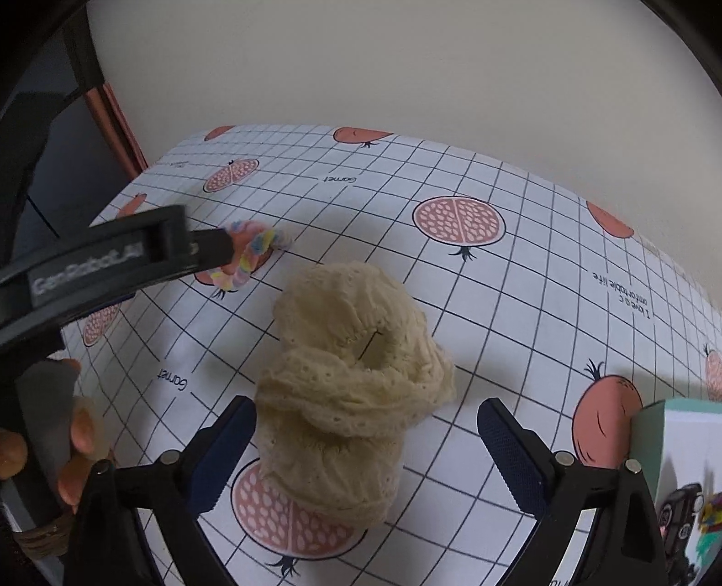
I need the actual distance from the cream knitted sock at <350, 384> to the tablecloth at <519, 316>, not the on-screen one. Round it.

Approximately 11 cm

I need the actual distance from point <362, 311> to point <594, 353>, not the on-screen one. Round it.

Approximately 15 cm

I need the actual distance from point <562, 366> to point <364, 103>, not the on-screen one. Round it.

Approximately 35 cm

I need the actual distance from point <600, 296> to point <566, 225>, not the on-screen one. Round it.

Approximately 7 cm

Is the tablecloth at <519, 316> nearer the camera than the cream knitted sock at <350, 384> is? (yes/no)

No

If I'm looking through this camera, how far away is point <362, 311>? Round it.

Approximately 11 cm

